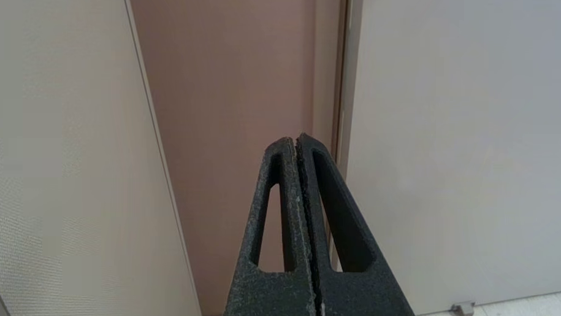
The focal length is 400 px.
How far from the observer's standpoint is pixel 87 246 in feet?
0.898

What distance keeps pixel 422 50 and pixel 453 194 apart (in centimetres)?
30.3

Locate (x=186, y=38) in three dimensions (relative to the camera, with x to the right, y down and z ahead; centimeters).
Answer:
(-14.1, -17.6, 58.9)

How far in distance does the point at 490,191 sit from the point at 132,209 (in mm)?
654

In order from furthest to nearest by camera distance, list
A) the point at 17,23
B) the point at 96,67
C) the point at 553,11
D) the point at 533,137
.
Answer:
1. the point at 533,137
2. the point at 553,11
3. the point at 96,67
4. the point at 17,23

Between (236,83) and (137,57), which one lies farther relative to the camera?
(236,83)

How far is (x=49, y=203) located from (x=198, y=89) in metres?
0.430

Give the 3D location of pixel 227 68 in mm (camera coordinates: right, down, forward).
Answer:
(-83, -139, 621)

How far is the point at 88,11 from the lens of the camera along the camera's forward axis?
0.319 metres

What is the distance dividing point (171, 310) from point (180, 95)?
0.327m

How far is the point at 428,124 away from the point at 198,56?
14.92 inches

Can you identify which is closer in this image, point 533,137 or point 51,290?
point 51,290

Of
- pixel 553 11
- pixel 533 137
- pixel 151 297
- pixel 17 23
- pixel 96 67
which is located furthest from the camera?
pixel 533 137

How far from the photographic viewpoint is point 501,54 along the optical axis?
23.61 inches

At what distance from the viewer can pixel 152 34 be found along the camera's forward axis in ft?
1.902

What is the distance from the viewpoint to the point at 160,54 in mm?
597

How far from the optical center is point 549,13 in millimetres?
572

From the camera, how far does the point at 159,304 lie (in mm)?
469

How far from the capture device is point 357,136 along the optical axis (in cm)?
65.1

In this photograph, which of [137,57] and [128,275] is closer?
[128,275]

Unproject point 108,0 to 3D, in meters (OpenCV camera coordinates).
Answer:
(-0.167, -0.153, 0.380)

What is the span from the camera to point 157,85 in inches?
24.55

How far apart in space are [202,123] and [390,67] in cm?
30.9
